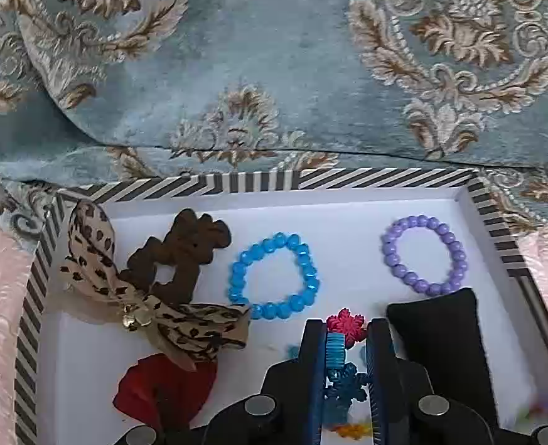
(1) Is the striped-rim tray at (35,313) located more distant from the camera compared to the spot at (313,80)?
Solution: No.
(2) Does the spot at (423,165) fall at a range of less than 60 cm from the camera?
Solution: Yes.
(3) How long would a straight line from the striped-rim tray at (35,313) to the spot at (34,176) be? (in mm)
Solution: 134
